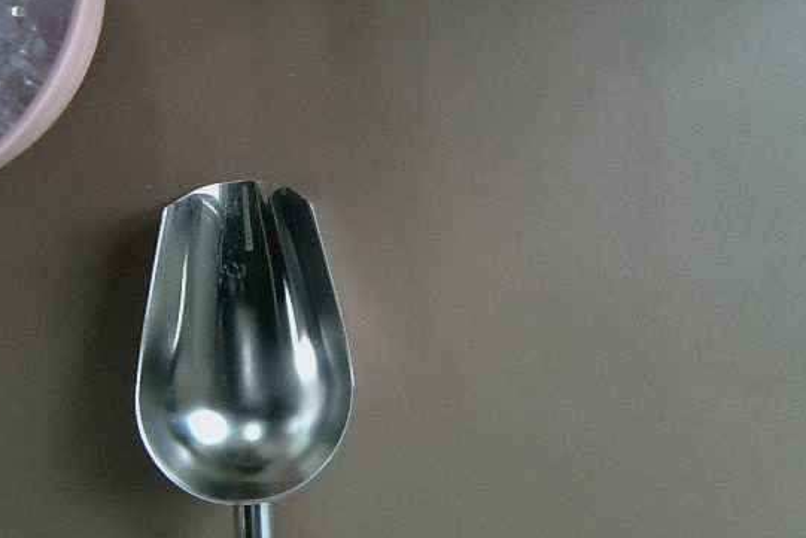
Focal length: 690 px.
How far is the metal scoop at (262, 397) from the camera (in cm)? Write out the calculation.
True size ≈ 9.8 cm
Edge pixels: (137, 382), (349, 409)
Apparent size = √((349 − 137)² + (409 − 382)²) = 214 px
Depth = focal length × true size / apparent size = 690 × 9.8 / 214 = 31.6 cm
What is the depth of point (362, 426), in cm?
35.9
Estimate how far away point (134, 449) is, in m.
0.353
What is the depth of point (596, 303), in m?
0.360
